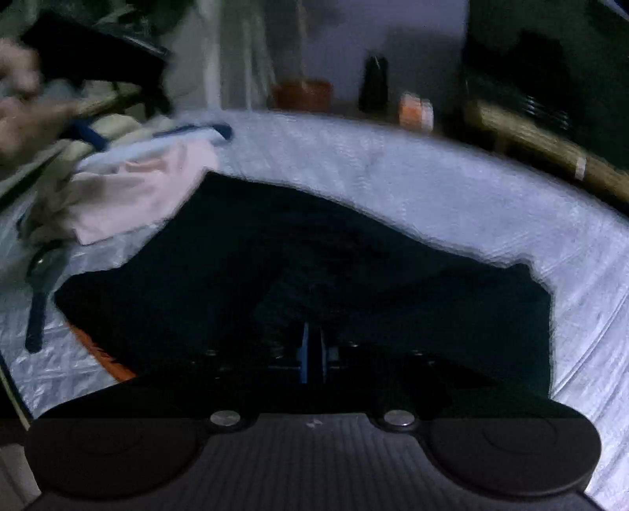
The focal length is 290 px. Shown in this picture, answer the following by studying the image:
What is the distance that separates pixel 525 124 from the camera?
0.78 meters

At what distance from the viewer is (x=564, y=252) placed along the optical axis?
0.28 m

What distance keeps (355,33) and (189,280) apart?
4.556ft

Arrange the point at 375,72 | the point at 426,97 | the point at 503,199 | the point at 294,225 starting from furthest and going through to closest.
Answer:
the point at 426,97 > the point at 375,72 > the point at 503,199 > the point at 294,225

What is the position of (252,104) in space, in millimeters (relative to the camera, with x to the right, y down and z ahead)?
(-266, -685, 1091)

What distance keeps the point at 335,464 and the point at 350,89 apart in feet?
4.92

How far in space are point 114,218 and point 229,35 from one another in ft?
3.68

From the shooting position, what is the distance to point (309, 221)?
27.7 centimetres

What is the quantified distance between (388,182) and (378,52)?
44.92 inches

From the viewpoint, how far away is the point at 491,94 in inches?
30.63

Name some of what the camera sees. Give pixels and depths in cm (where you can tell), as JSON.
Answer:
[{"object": "bed", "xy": [433, 177], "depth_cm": 37.8}, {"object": "dark garment", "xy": [315, 256]}]

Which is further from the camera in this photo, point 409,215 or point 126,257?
point 409,215

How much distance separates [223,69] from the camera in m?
1.03

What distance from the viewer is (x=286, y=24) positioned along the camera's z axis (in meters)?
1.11

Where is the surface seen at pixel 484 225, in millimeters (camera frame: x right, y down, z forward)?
(203, -49, 309)

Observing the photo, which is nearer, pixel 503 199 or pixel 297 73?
pixel 503 199

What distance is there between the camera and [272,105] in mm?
1151

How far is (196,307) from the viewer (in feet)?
0.67
